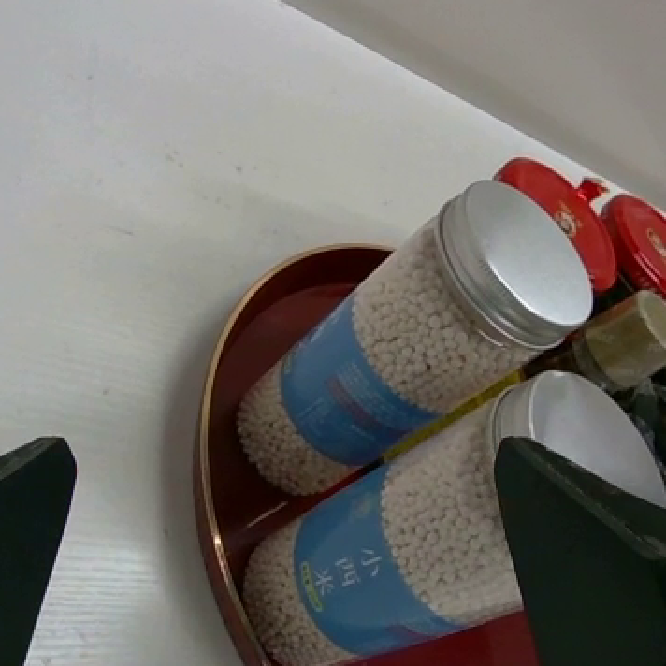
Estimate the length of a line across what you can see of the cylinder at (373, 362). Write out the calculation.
True span ≈ 15.3 cm
Edge pixels: (245, 451), (562, 232)
Span in the image = √((562 - 245)² + (451 - 232)²) = 385 px
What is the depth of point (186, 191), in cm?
38.4
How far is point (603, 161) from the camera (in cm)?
77.8
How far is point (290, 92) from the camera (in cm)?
48.7
